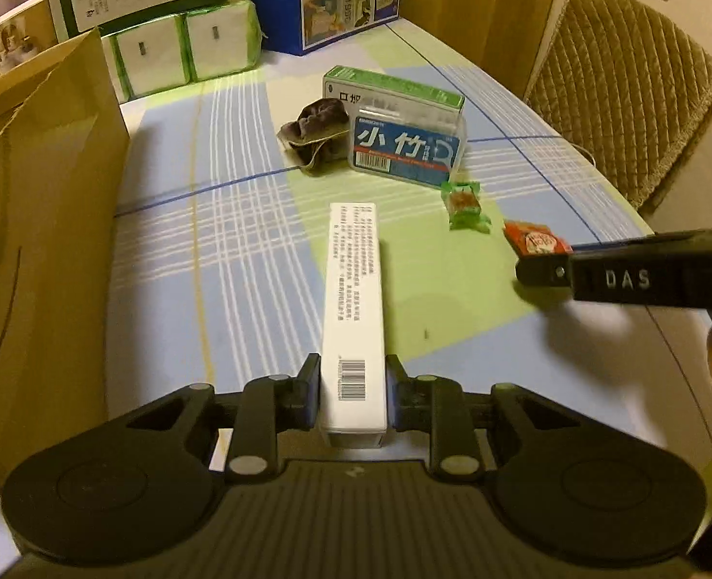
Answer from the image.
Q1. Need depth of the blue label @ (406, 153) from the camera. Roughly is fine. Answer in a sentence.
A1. The estimated depth of the blue label @ (406, 153) from the camera is 25 centimetres.

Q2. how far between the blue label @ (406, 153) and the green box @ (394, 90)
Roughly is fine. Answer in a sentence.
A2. The green box @ (394, 90) lies at a distance from the blue label @ (406, 153) of about 5 centimetres.

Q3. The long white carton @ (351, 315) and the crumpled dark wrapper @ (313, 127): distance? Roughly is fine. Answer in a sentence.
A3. The direct distance between the long white carton @ (351, 315) and the crumpled dark wrapper @ (313, 127) works out to 16 centimetres.

